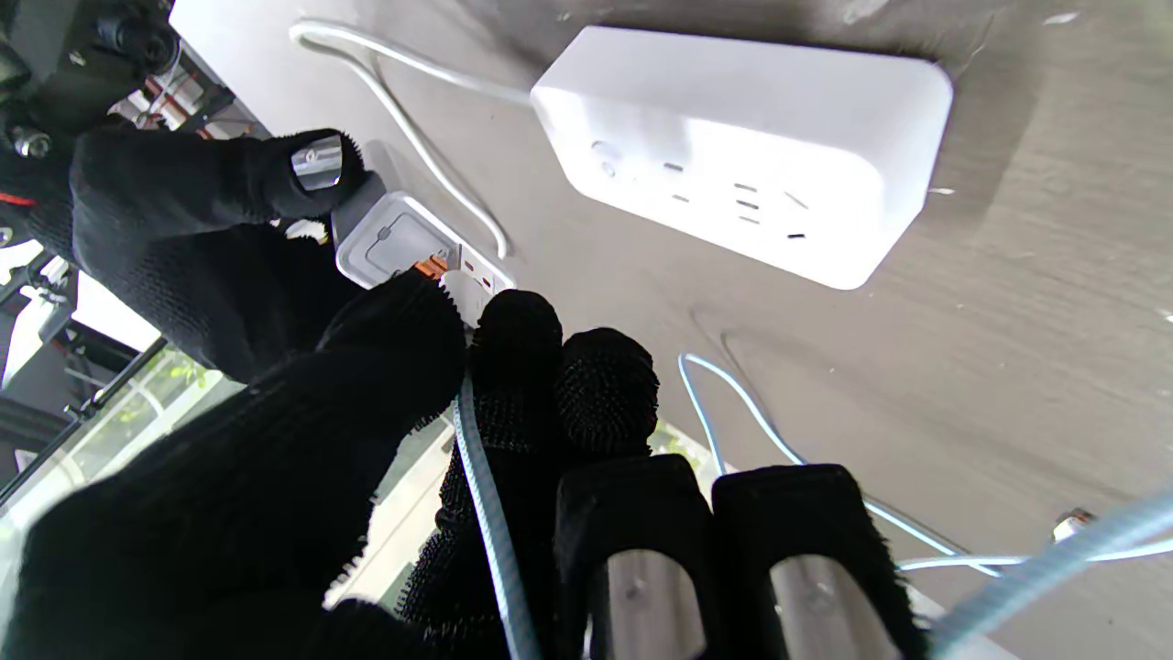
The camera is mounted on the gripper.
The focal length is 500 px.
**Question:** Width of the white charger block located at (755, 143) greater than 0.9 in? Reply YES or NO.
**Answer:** YES.

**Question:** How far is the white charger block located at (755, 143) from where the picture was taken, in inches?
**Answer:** Around 4.5 in.

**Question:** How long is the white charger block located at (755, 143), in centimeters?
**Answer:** Around 11.2 cm.

